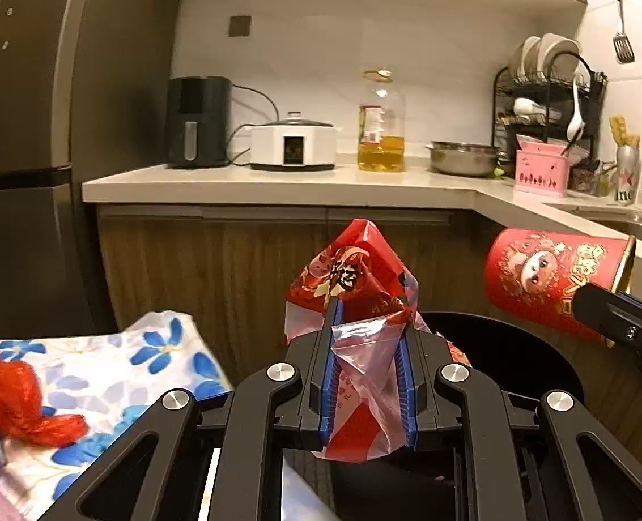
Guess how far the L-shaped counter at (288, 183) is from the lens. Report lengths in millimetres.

Roughly 728 millimetres from the viewpoint.

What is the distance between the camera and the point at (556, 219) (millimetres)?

431 millimetres.

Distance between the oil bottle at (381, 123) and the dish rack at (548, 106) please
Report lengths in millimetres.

approx 544 millimetres

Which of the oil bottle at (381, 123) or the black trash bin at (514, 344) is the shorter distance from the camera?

Pretty sure it's the black trash bin.

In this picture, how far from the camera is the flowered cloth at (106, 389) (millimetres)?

320 millimetres, roughly.

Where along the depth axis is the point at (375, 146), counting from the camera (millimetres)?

Its depth is about 1026 millimetres.

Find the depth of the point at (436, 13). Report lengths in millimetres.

About 1045 millimetres.

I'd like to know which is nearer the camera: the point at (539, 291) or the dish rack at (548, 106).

That would be the point at (539, 291).

